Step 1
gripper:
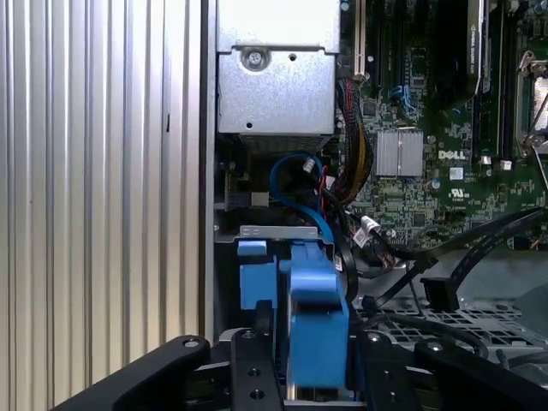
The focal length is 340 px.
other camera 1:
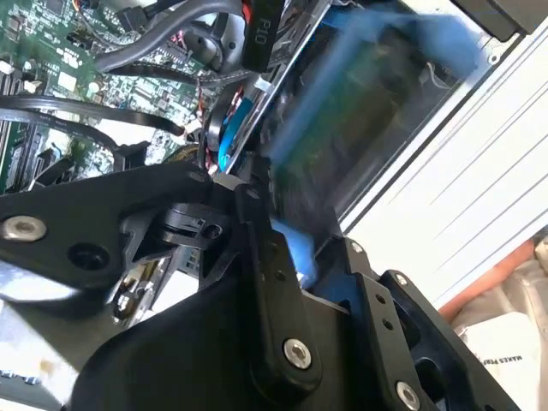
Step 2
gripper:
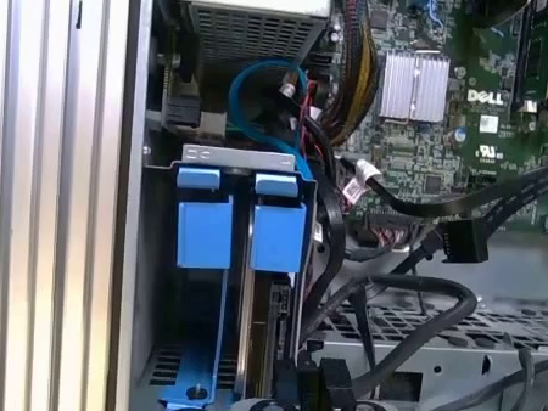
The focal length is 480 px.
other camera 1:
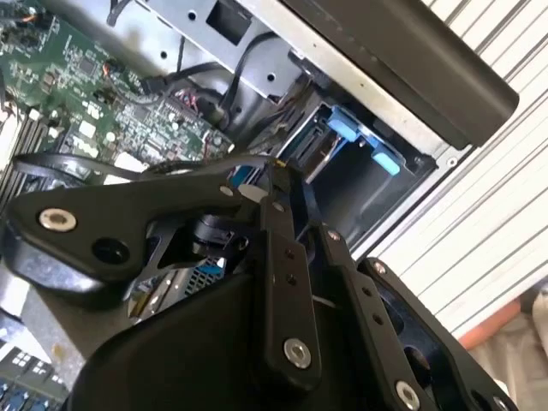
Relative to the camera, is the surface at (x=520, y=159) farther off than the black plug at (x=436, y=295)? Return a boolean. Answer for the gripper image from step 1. True
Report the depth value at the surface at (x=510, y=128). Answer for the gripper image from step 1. 31.8 cm.
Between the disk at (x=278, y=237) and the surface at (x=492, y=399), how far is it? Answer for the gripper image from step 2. 16.7 cm.
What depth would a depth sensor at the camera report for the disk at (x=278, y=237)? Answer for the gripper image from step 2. 19.2 cm.
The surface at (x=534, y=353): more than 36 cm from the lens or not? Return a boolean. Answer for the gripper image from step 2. False
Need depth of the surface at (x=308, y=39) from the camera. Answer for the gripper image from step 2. 20.5 cm.
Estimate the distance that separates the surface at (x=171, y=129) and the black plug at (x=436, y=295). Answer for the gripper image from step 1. 29.0 cm.
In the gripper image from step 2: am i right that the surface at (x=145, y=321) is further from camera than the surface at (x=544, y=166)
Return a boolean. False
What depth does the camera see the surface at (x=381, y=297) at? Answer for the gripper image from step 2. 34.7 cm.
